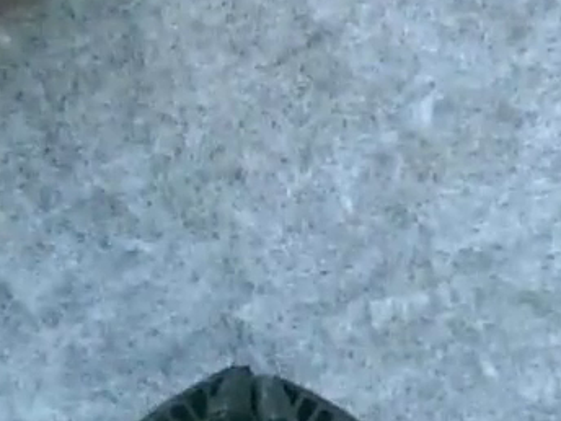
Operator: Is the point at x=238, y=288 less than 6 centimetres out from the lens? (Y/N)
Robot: N.
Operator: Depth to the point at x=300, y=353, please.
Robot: 13.6 centimetres.
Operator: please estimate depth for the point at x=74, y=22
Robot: 16.0 centimetres.
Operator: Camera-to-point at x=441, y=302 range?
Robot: 13.0 centimetres.
